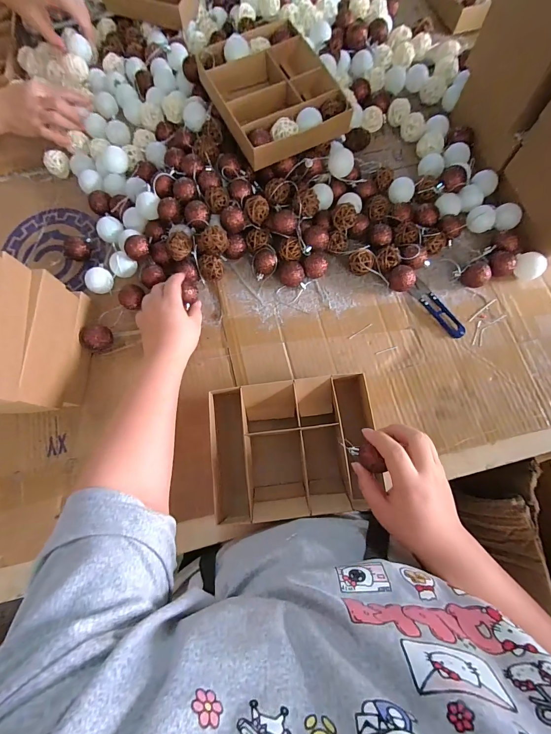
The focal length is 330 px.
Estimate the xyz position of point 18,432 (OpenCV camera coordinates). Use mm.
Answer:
(-362, 93, 462)

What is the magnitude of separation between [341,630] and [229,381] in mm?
313

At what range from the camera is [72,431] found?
46.3 cm

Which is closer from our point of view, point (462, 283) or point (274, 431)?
point (274, 431)

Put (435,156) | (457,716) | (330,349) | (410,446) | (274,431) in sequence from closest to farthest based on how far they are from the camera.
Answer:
(457,716) < (410,446) < (274,431) < (330,349) < (435,156)

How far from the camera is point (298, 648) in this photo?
0.720 ft

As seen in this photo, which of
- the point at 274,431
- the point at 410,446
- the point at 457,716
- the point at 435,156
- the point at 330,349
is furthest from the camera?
the point at 435,156

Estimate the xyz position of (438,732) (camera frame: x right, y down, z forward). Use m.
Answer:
(0.088, 0.197, 0.176)

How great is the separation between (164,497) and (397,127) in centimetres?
70.5

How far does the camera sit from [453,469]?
17.06 inches

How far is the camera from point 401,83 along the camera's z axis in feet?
1.972

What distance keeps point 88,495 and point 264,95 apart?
0.583 m

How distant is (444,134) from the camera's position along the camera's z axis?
0.552 meters

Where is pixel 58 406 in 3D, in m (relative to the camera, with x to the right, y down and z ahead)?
(-0.280, 0.051, 0.422)

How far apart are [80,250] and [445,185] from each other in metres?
0.582

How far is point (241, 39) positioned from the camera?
0.498 meters

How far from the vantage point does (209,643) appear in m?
0.209

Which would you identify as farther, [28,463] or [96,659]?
[28,463]

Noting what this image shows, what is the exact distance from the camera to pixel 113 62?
61.7 centimetres

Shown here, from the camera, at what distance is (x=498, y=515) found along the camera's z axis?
445 millimetres

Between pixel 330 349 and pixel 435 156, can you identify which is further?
pixel 435 156

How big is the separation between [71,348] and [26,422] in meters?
0.126

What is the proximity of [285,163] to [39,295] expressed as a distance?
15.63 inches
